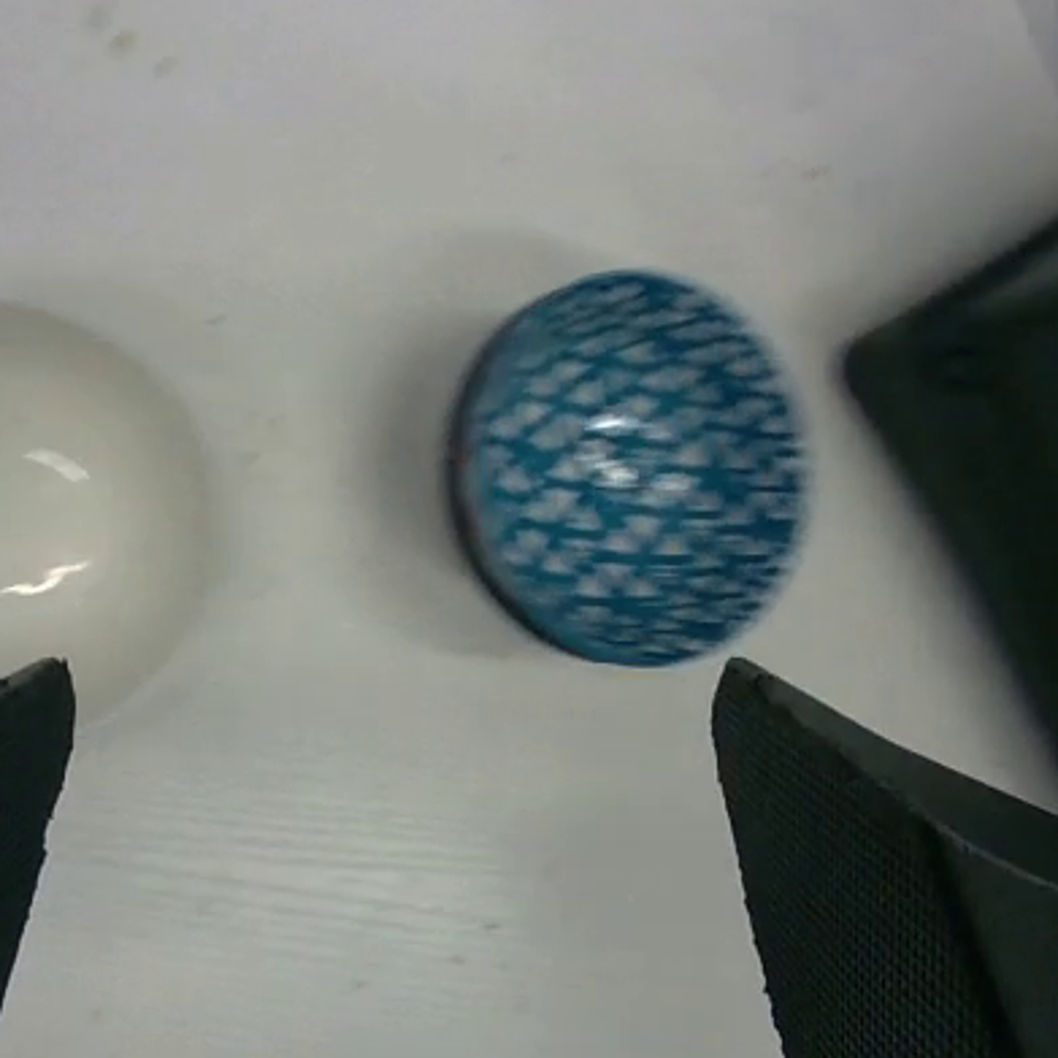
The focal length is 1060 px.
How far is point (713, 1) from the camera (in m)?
0.39
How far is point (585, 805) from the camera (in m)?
0.38
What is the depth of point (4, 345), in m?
0.32
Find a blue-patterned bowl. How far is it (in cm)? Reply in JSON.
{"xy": [629, 466], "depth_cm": 36.2}
